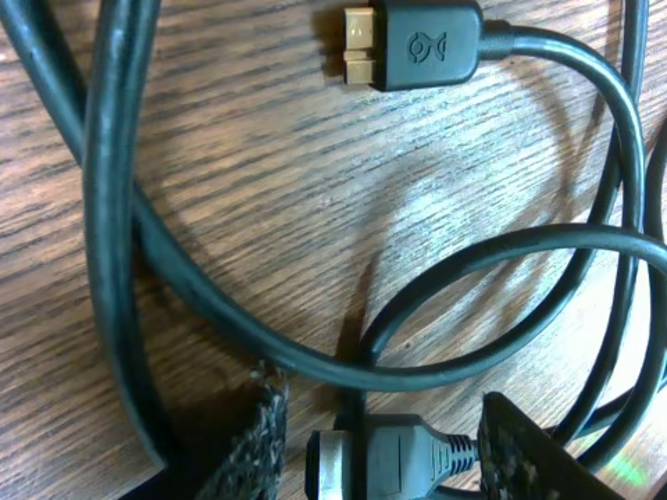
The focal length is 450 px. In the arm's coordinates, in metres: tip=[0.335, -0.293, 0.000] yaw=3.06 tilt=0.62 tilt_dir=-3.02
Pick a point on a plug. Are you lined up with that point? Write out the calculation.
Plug: pixel (380, 459)
Spot straight below the gripper: (382, 410)
Error right in the image ≈ -0.003 m
Error up in the image ≈ -0.007 m
Image right, in the arm's axes = (cos(yaw), sin(yaw)) = (cos(3.06), sin(3.06)) = (-0.997, 0.082)
Image up, in the arm's axes = (-sin(yaw), cos(yaw)) = (-0.082, -0.997)
Move = error right × image right + error up × image up = -0.003 × (-0.997, 0.082) + (-0.007) × (-0.082, -0.997) = (0.004, 0.007) m
New position = tip + move = (0.335, -0.293) + (0.004, 0.007) = (0.339, -0.286) m
Distance to move = √(0.004² + 0.007²) = 0.008 m
Lined up (within 0.02 m)? 0.008 < 0.02, so yes
